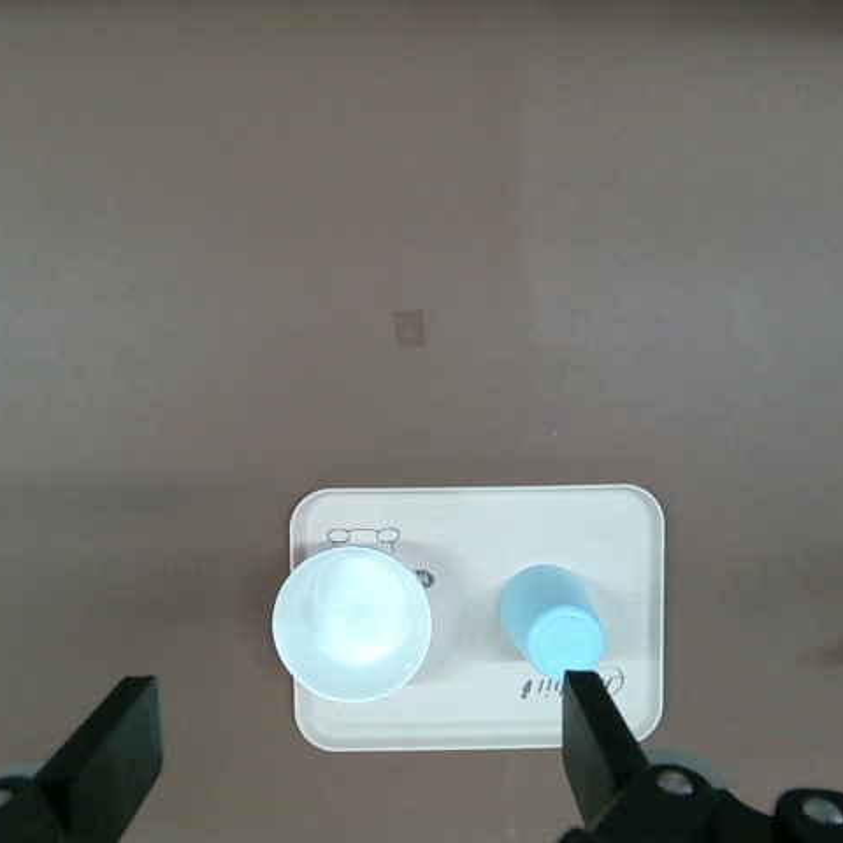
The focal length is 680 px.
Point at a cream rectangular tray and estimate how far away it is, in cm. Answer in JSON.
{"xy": [478, 694], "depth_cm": 56.9}
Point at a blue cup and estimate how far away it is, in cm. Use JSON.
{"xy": [548, 615], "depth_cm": 48.1}
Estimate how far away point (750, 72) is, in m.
0.545
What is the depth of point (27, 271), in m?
0.552
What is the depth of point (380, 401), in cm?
55.8
